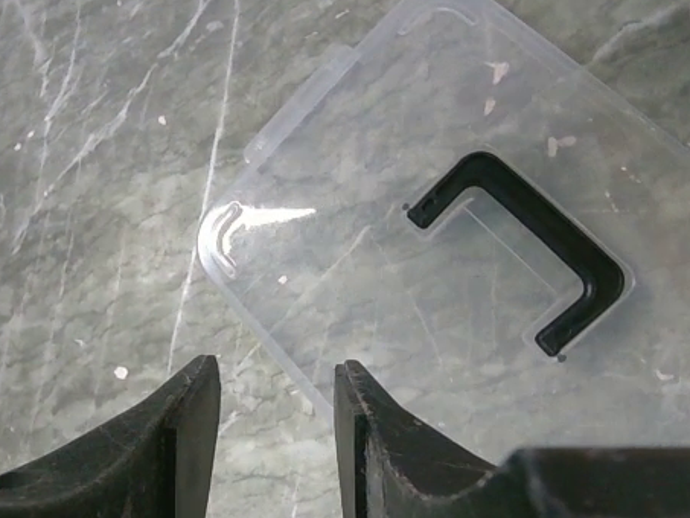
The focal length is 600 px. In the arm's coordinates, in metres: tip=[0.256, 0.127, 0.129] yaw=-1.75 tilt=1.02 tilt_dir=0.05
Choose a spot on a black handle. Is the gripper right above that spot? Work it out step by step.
Black handle: pixel (479, 169)
Going straight down, the gripper lands at: (387, 362)
Error right in the image ≈ 0.041 m
Error up in the image ≈ 0.076 m
Image right, in the arm's axes = (cos(yaw), sin(yaw)) = (cos(-1.75), sin(-1.75)) = (-0.178, -0.984)
Image up, in the arm's axes = (-sin(yaw), cos(yaw)) = (0.984, -0.178)
Move = error right × image right + error up × image up = 0.041 × (-0.178, -0.984) + 0.076 × (0.984, -0.178) = (0.067, -0.054) m
Target = tip + move = (0.256, 0.127) + (0.067, -0.054) = (0.323, 0.073) m
Distance to move = √(0.067² + (-0.054)²) = 0.086 m
Lined up (within 0.02 m)? 0.086 ≥ 0.02, so no
